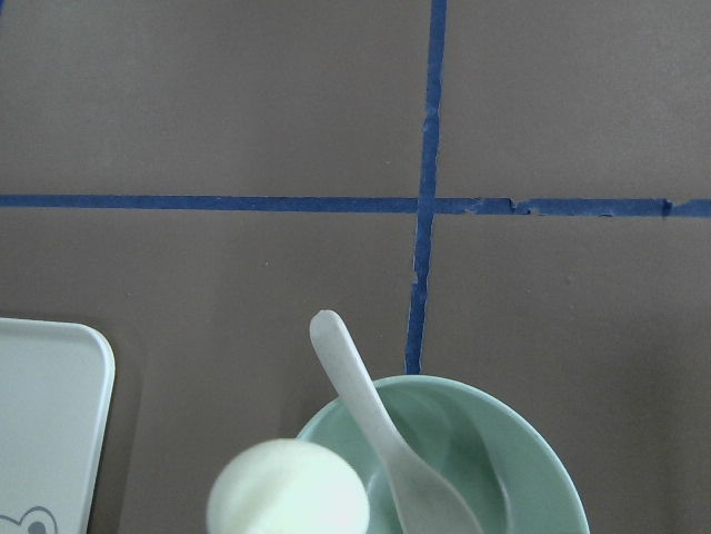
**Question:** From the camera, how far is point [39, 447]?
a. 17.0 cm b. 34.2 cm
**Answer:** b

**Question:** distance camera point [151, 322]
a. 22.8 cm b. 51.7 cm c. 34.4 cm d. 15.2 cm
**Answer:** c

**Question:** How far into the scene is point [31, 508], counting from the camera?
a. 33.3 cm b. 6.7 cm c. 19.5 cm d. 11.4 cm
**Answer:** a

**Question:** Out of point [332, 231] and point [670, 460], which one is the farther away?
a. point [670, 460] b. point [332, 231]
**Answer:** b

**Question:** Who is nearer to the camera, point [259, 391] or point [49, 226]?
a. point [259, 391] b. point [49, 226]
**Answer:** a

**Question:** What's the length of the vector from point [49, 226] to point [31, 508]?
a. 85.8 cm b. 19.7 cm c. 41.1 cm d. 179.0 cm
**Answer:** b

